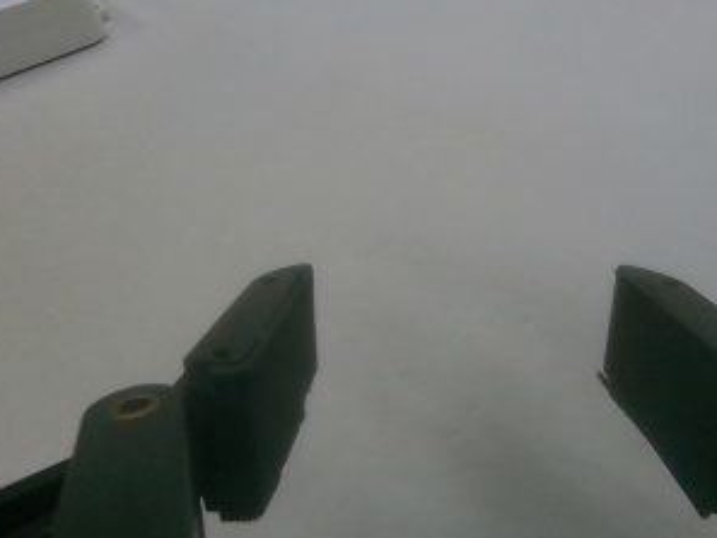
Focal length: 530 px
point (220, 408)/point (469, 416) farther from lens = point (469, 416)
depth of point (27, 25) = 0.26 m
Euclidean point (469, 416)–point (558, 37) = 0.21 m
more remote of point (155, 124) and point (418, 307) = point (155, 124)
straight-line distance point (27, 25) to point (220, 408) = 0.27 m
